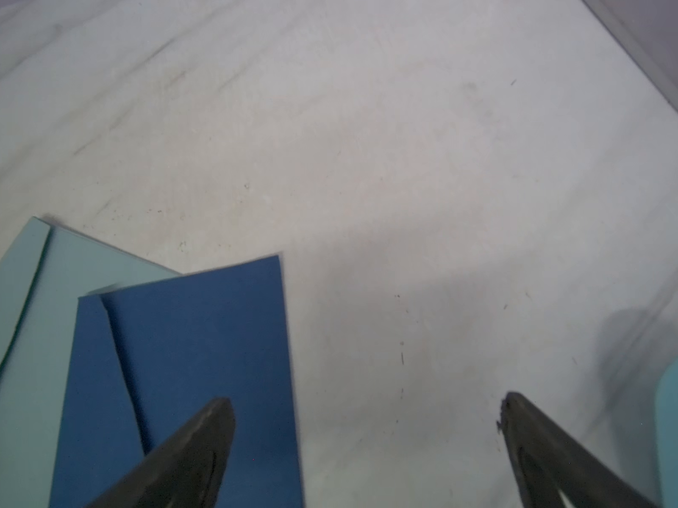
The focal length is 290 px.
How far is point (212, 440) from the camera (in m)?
0.086
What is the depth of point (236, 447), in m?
0.130
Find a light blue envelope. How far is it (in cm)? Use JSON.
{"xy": [55, 267], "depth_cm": 16.6}
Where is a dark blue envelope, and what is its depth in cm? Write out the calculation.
Location: (182, 341)
Opposite edges: (67, 385), (291, 381)
Size in pixels = sqrt((291 - 67)^2 + (385 - 381)^2) = 224 px
True size: about 11.4 cm
Distance = focal length * true size / size in pixels = 290 * 11.4 / 224 = 14.8 cm
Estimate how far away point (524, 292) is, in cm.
14.5
